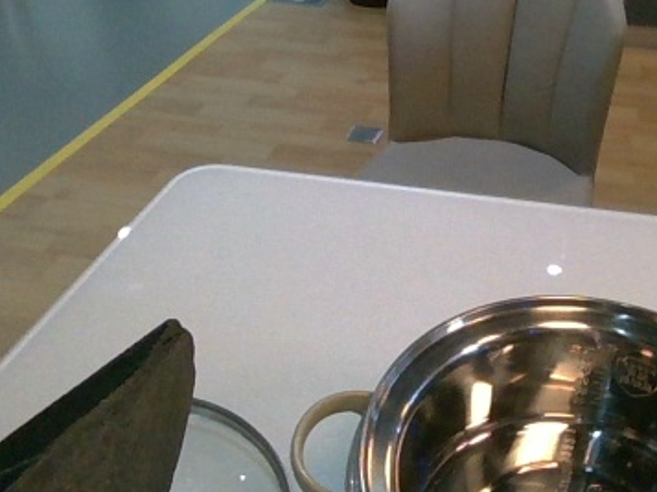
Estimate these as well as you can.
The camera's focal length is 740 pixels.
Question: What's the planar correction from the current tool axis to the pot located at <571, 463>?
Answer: right 83 millimetres and down 303 millimetres

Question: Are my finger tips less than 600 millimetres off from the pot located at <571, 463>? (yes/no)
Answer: yes

